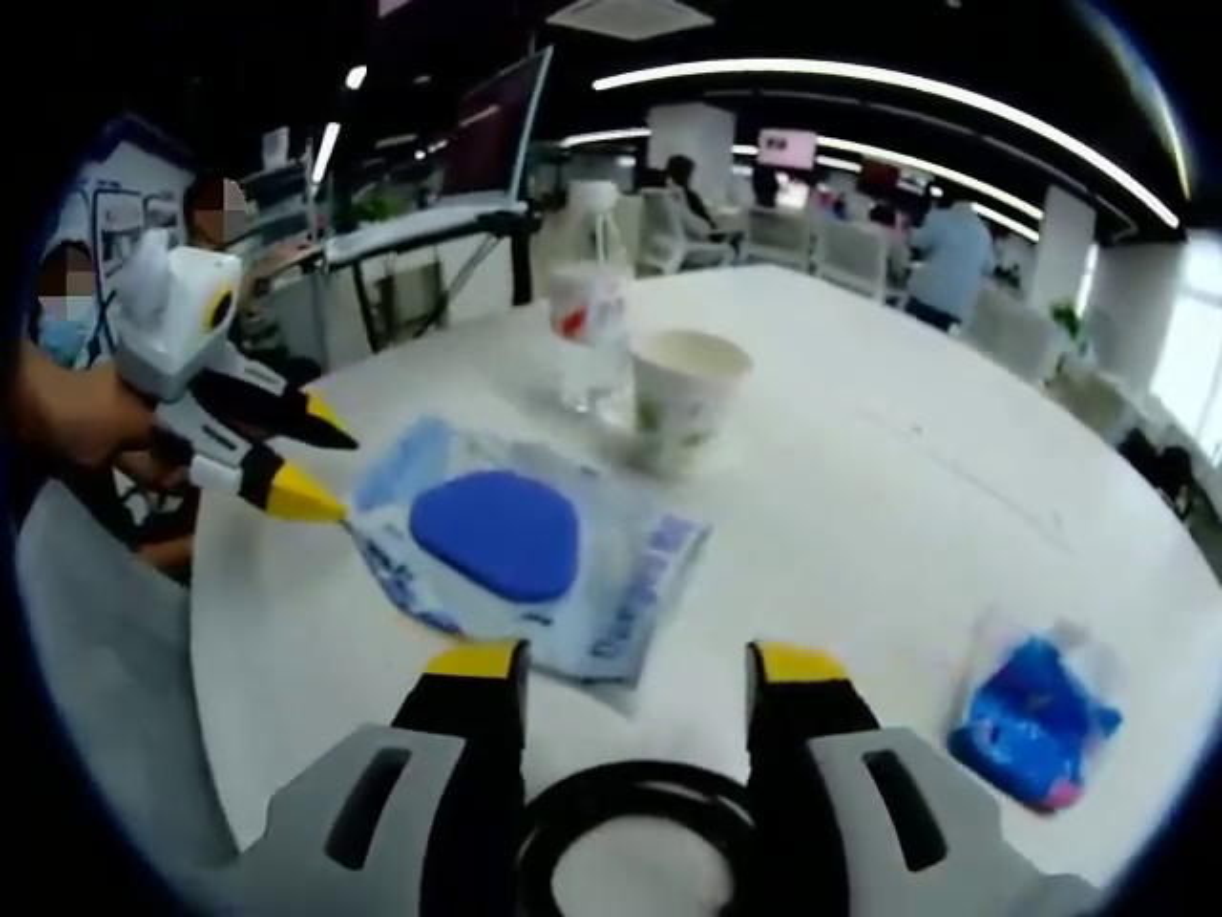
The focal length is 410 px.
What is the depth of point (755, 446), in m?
0.299
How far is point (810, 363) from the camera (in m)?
0.429
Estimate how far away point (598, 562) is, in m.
0.202
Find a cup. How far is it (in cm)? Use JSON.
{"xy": [694, 386], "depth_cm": 21.3}
